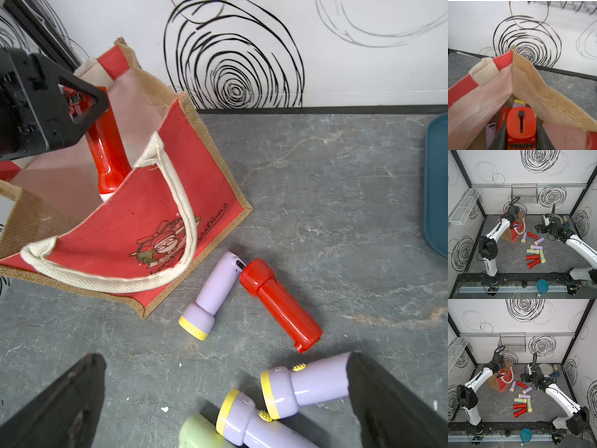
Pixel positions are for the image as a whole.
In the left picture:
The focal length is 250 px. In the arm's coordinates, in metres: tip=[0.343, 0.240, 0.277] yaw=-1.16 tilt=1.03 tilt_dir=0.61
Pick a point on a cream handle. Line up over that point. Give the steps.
Cream handle: at (191, 232)
Where the gripper would land: (291, 377)
Error right in the picture ~ -0.082 m
Error up in the picture ~ 0.127 m
Picture right, in the arm's axes = (cos(yaw), sin(yaw)) = (cos(-1.16), sin(-1.16)) = (0.399, -0.917)
Picture up, in the arm's axes = (-sin(yaw), cos(yaw)) = (0.917, 0.399)
Move = error right * picture right + error up * picture up = -0.082 * (0.399, -0.917) + 0.127 * (0.917, 0.399) = (0.084, 0.126) m
Target = tip + move = (0.343, 0.240) + (0.084, 0.126) = (0.427, 0.366) m
Distance to move = sqrt(0.084**2 + 0.126**2) = 0.151 m
Lined up to begin with (within 0.02 m)? 0.151 >= 0.02, so no
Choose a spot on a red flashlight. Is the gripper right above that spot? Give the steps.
Red flashlight: at (109, 156)
Where the gripper would land: (291, 377)
Error right in the picture ~ -0.163 m
Error up in the picture ~ 0.202 m
Picture right, in the arm's axes = (cos(yaw), sin(yaw)) = (cos(-1.16), sin(-1.16)) = (0.399, -0.917)
Picture up, in the arm's axes = (-sin(yaw), cos(yaw)) = (0.917, 0.399)
Move = error right * picture right + error up * picture up = -0.163 * (0.399, -0.917) + 0.202 * (0.917, 0.399) = (0.120, 0.230) m
Target = tip + move = (0.343, 0.240) + (0.120, 0.230) = (0.463, 0.470) m
Distance to move = sqrt(0.120**2 + 0.230**2) = 0.259 m
Lined up (within 0.02 m)? 0.259 >= 0.02, so no
